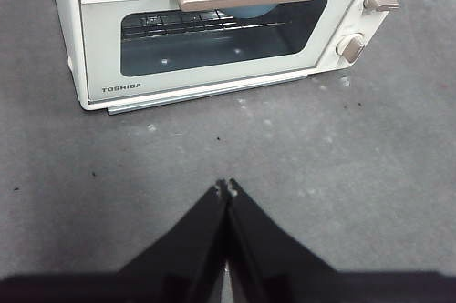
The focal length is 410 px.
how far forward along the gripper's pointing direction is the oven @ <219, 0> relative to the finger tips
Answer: Roughly 25 cm ahead of the tips.
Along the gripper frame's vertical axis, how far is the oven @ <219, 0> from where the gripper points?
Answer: It's 4 cm up.
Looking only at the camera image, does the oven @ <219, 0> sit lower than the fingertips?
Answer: No.
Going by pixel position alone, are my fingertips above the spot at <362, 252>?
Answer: Yes.
